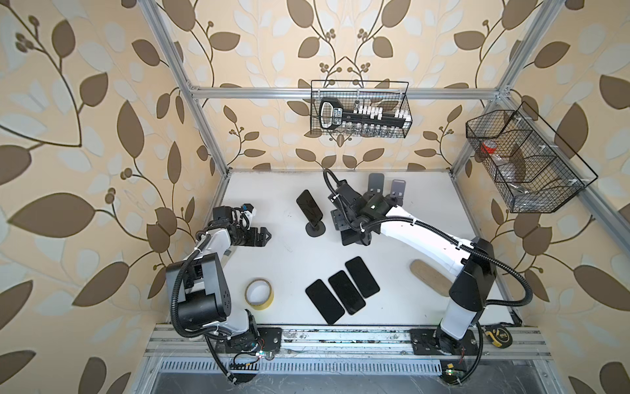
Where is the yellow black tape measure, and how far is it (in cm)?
(502, 337), 73.6 cm
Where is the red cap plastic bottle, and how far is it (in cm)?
(489, 146), 89.1 cm
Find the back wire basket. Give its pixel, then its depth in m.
(378, 109), 0.825 m
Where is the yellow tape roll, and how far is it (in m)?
(260, 307), 0.830 m
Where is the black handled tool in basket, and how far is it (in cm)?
(332, 114), 85.6 cm
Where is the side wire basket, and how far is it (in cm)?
(535, 172), 74.3 cm
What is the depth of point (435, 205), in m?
1.10
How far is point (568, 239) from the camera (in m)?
0.69
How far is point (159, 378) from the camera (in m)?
0.71
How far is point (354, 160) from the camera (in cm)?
121.5
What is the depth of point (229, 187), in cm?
117.3
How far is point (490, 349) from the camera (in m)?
0.75
